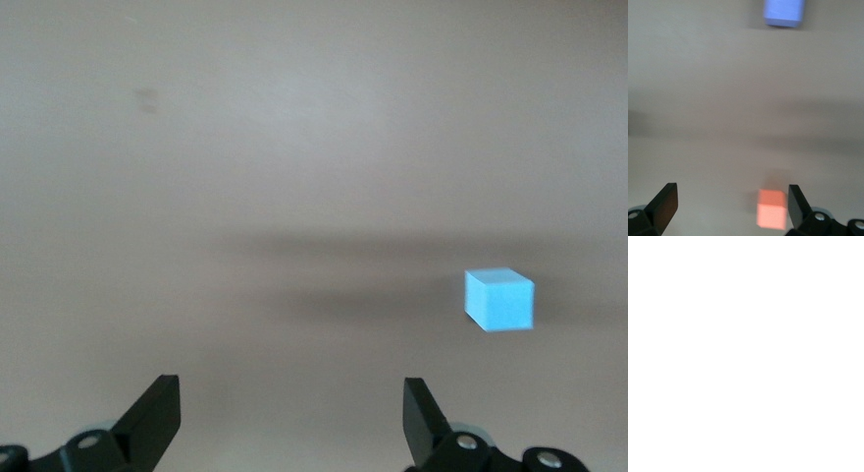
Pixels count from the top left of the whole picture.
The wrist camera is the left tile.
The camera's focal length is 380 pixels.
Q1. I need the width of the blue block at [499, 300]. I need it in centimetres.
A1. The blue block at [499, 300]: about 8.3 centimetres.

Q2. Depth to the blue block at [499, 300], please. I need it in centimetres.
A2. 45.4 centimetres, roughly.

